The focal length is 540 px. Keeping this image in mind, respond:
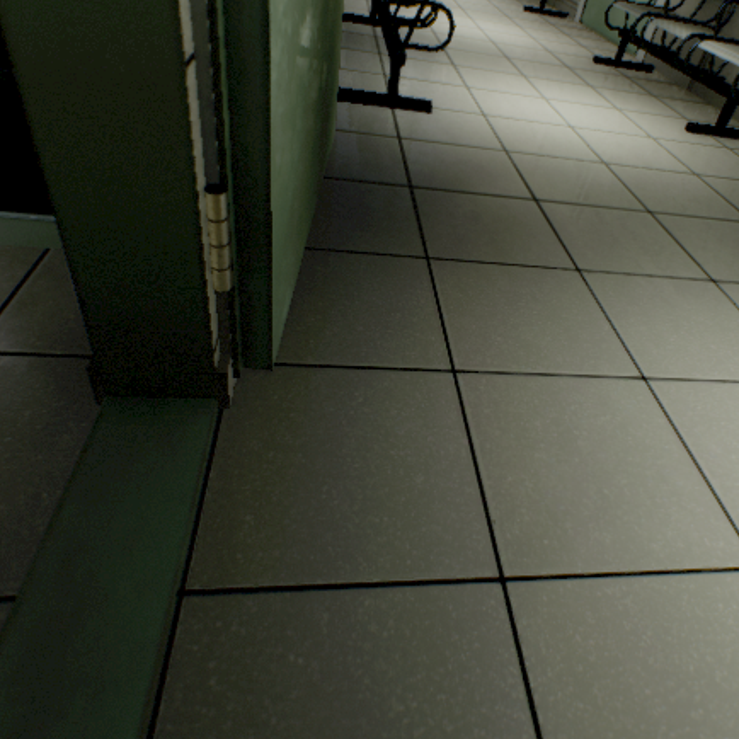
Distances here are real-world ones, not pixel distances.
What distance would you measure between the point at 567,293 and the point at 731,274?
0.72 m

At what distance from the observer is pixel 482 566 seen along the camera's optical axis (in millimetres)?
930

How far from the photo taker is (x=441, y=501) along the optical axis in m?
1.02

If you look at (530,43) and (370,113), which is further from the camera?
(530,43)

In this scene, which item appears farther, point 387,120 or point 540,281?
point 387,120

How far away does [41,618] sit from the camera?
0.80m

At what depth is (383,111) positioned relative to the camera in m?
2.60

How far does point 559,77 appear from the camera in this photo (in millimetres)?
3657

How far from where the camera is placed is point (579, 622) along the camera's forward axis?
0.87 m

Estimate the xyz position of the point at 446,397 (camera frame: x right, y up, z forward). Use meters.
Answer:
(0.18, -0.06, 1.21)

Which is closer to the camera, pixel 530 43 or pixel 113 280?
pixel 113 280

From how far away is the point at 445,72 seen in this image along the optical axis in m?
3.32

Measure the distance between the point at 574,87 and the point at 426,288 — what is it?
290 cm

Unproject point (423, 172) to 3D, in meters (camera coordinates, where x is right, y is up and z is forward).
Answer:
(0.22, 0.79, 2.11)

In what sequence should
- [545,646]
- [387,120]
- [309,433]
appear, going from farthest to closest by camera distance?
[387,120] > [309,433] > [545,646]

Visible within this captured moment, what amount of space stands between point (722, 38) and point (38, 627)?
4.17m

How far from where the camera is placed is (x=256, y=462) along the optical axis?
105 cm

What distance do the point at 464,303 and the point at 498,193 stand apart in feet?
2.63

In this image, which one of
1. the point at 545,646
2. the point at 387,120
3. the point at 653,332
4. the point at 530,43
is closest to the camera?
the point at 545,646

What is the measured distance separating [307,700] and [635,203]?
7.06ft

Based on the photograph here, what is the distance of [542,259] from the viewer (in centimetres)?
171

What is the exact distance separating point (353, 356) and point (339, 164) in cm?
110

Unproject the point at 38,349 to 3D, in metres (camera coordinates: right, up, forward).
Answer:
(-0.67, 0.05, 1.20)
